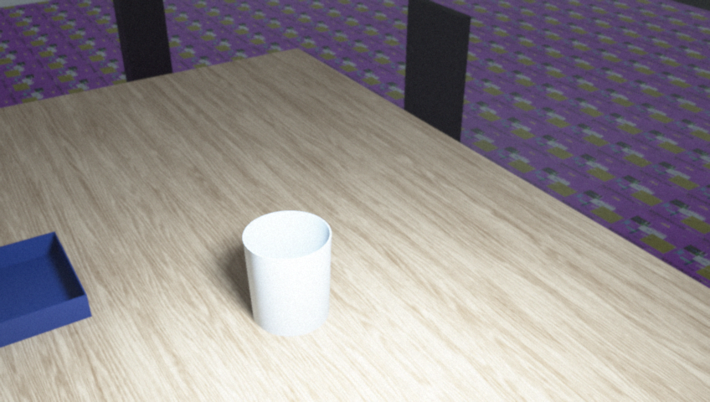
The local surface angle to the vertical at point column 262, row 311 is 2°.
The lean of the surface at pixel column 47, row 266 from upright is 90°.
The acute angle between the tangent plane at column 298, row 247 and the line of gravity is 2°.
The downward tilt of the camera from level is 31°.
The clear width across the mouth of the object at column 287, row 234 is 0.09 meters.
